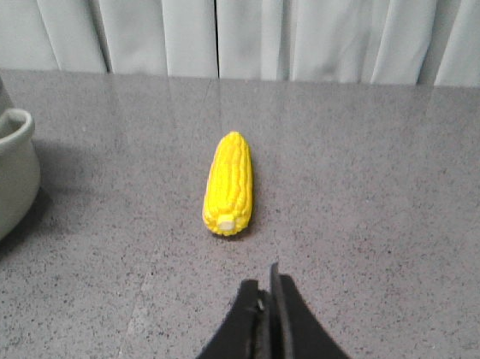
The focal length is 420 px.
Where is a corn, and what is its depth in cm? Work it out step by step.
Position in the image: (227, 201)
Edges: (208, 180), (252, 187)
Apparent size = √((252 − 208)² + (187 − 180)²) = 45 px
Physical size ≈ 4.8 cm
Depth = focal length × physical size / apparent size = 420 × 4.8 / 45 = 44.8 cm
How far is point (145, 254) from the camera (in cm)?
41.7
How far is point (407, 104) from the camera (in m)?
0.688
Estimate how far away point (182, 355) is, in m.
0.335
